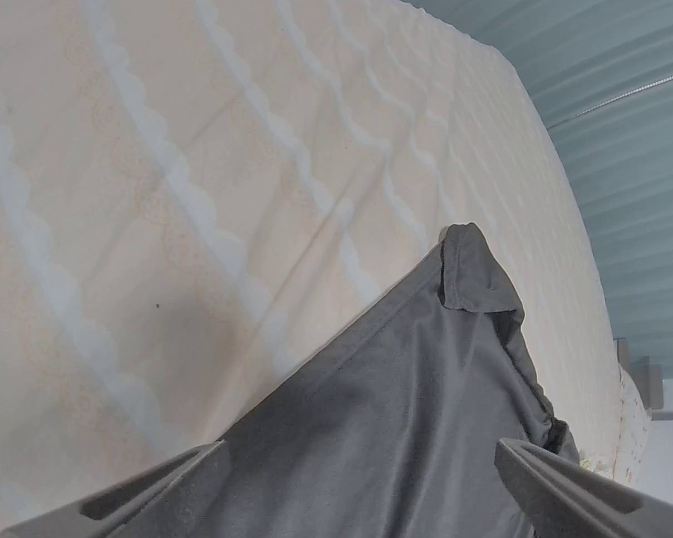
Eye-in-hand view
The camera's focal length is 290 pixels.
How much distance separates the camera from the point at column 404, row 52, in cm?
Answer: 32.4 cm
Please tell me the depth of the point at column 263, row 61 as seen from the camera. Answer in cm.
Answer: 19.0 cm
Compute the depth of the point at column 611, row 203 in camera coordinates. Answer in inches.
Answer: 40.9 in
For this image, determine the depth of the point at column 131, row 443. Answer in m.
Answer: 0.097 m
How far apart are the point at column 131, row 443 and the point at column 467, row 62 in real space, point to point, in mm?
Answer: 730 mm
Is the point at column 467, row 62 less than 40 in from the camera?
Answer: yes
